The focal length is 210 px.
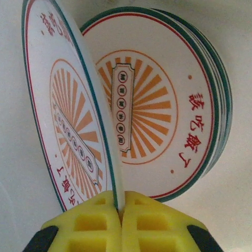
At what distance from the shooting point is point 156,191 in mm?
191

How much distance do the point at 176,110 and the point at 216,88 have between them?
0.113 ft

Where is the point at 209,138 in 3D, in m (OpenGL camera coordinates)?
(0.061, -0.010, -0.154)

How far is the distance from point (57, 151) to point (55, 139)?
11 millimetres

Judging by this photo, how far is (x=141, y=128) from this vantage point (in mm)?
192

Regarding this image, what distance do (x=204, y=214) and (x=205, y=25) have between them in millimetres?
183

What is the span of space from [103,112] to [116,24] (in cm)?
13.0

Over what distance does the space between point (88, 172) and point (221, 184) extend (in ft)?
0.428

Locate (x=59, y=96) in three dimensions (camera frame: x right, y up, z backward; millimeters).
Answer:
(-49, 21, -148)

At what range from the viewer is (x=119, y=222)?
65 mm

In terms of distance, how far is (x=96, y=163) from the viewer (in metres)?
0.131

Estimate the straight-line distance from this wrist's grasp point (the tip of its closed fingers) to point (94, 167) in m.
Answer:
0.046

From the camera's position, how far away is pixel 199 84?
149mm

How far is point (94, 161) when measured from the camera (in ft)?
0.438

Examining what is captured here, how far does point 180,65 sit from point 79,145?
0.311 feet

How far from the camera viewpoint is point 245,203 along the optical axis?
187 mm

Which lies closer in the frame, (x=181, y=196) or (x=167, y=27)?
(x=167, y=27)

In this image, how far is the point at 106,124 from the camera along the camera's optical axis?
0.073 m

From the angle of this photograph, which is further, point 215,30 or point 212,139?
point 215,30

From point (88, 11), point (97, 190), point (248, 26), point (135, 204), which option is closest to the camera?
point (135, 204)

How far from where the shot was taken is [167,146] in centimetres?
17.8

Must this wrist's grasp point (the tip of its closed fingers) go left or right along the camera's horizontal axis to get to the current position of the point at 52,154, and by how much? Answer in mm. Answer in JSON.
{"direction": "left", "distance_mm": 69}

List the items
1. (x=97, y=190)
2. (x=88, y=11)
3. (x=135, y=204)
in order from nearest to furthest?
1. (x=135, y=204)
2. (x=97, y=190)
3. (x=88, y=11)

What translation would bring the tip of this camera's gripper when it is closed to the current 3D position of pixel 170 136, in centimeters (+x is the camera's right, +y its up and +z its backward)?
(4.0, 2.6, -8.2)

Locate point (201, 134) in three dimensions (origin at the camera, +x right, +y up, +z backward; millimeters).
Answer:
(57, -6, -156)

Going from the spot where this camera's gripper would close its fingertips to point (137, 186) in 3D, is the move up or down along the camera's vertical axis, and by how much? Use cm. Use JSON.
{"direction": "down", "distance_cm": 2.4}

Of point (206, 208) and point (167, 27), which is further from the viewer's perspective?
point (206, 208)
